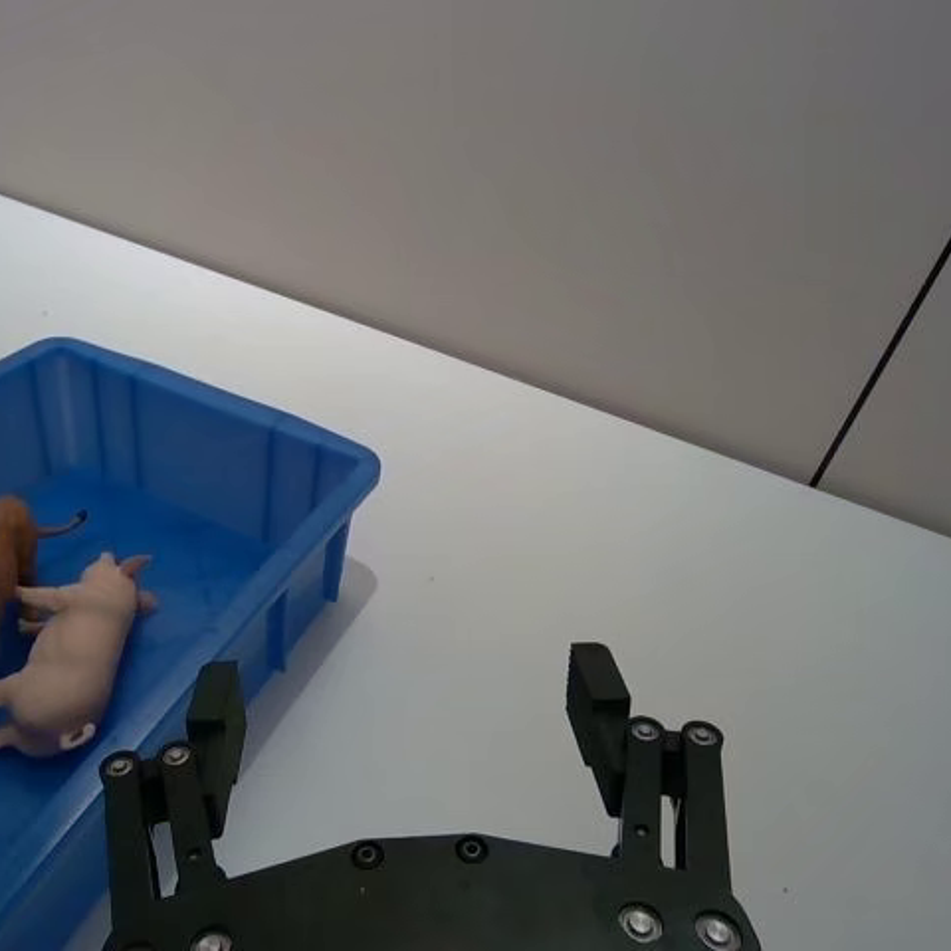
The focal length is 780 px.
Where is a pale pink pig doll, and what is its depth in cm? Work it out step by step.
Location: (54, 698)
Opposite edges: (3, 747), (89, 564)
Size in the image = √((89 − 3)² + (747 − 564)²) = 202 px
Real size ≈ 7.6 cm
Distance from the camera = focal length × real size ÷ size in the image = 780 × 7.6 ÷ 202 = 29.3 cm
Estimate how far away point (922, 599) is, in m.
0.42
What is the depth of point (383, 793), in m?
0.29
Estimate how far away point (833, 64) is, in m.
0.39
